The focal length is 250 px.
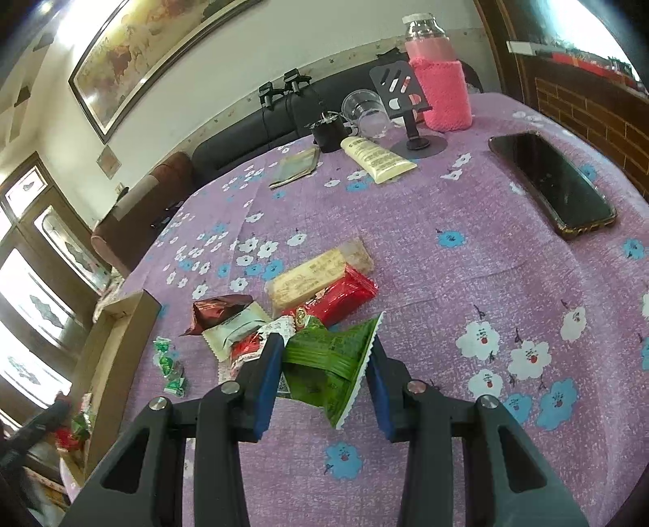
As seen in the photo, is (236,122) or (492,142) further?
(236,122)

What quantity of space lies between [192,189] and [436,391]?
6.315 feet

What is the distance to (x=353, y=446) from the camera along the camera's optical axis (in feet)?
0.36

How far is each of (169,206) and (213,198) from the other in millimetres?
1142

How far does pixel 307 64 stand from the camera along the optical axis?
1098 millimetres

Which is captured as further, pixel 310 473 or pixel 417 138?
pixel 417 138

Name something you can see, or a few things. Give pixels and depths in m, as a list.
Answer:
- green snack packet [329,360]: 0.103 m

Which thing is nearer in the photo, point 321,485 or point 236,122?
point 321,485

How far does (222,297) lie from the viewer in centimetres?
19.5

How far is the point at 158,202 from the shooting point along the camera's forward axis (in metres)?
1.30

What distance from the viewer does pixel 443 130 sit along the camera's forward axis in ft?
0.95

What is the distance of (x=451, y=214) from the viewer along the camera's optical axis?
184 mm

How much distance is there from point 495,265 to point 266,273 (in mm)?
198

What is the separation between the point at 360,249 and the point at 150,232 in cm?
151.2

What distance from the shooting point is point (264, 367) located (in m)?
0.09

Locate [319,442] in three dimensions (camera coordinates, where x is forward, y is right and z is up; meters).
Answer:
(0.119, -0.002, -0.095)

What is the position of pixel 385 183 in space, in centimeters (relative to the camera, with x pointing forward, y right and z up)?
(25.7, 6.8, 10.0)

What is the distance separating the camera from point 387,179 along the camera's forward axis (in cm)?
25.6
